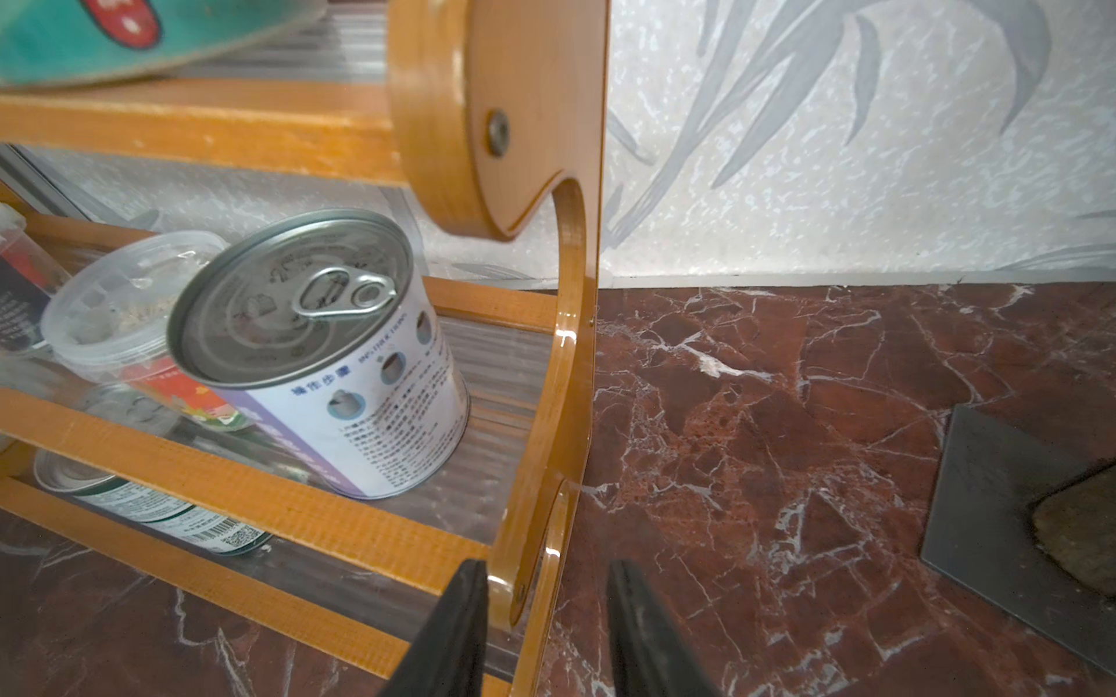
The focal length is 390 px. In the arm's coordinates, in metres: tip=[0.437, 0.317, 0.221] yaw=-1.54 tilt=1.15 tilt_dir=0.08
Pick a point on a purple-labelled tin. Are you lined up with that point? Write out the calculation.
Purple-labelled tin: pixel (304, 325)
Where the gripper would land, going straight down: (585, 651)
Error right in the image ≈ -0.073 m
Error up in the image ≈ 0.060 m
Image right, in the arm's axes = (cos(yaw), sin(yaw)) = (cos(-1.54), sin(-1.54)) = (0.031, -1.000)
Image up, in the arm's axes = (-sin(yaw), cos(yaw)) = (1.000, 0.031)
Move = error right × image right + error up × image up = -0.073 × (0.031, -1.000) + 0.060 × (1.000, 0.031) = (0.058, 0.075) m
Target = tip + move = (0.437, 0.317) + (0.058, 0.075) = (0.495, 0.392) m
Length of the move = √(0.058² + 0.075²) = 0.095 m
Lined up (within 0.02 m)? 0.095 ≥ 0.02, so no
